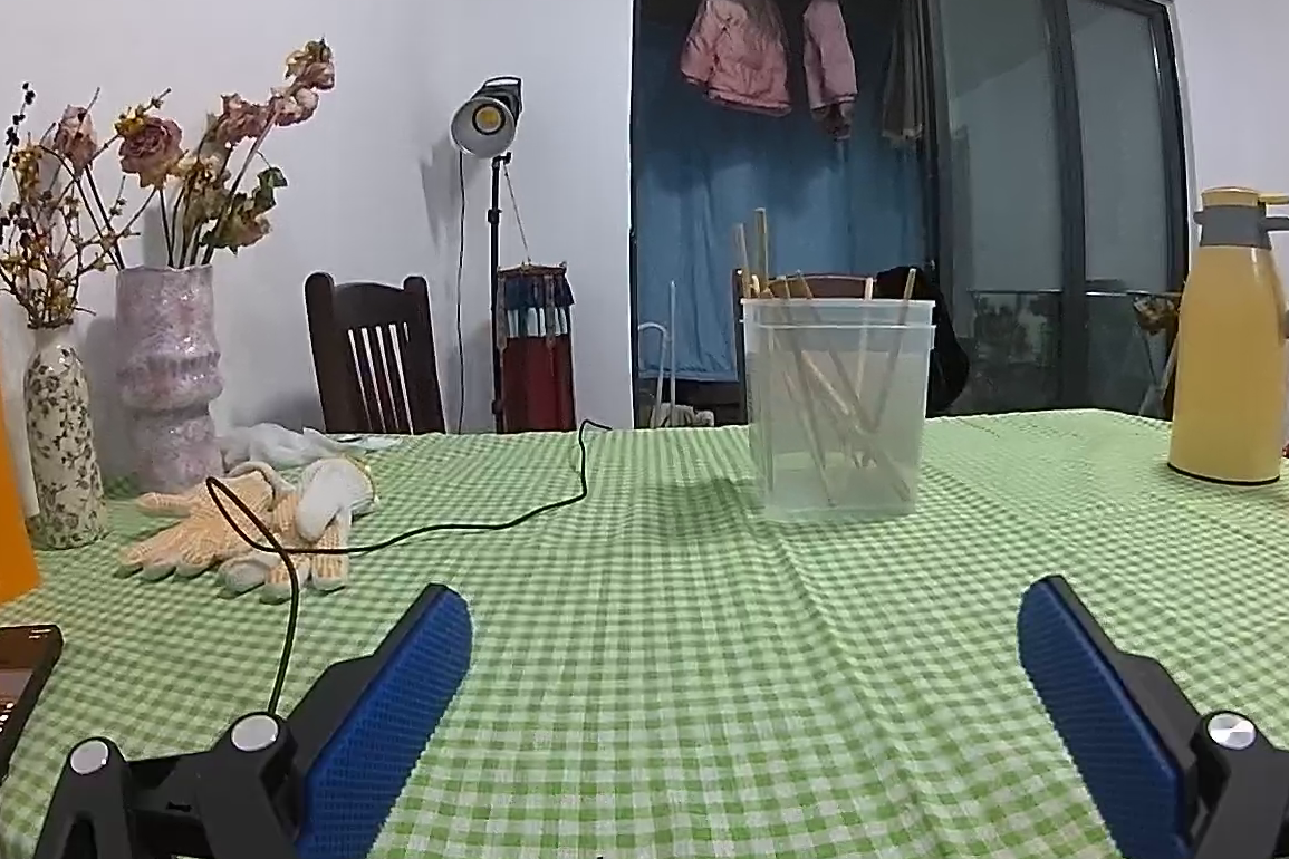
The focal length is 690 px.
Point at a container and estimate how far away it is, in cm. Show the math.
Pixel: (837, 372)
Edges: (751, 409), (924, 409)
Size in the image = 924 − 751 = 173 px
Physical size ≈ 14.0 cm
Depth = focal length × physical size ÷ size in the image = 690 × 14.0 ÷ 173 = 55.8 cm
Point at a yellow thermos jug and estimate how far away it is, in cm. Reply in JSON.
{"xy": [1234, 326], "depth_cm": 56.7}
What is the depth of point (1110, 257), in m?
2.528
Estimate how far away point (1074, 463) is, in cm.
69.1
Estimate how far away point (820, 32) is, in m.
2.628
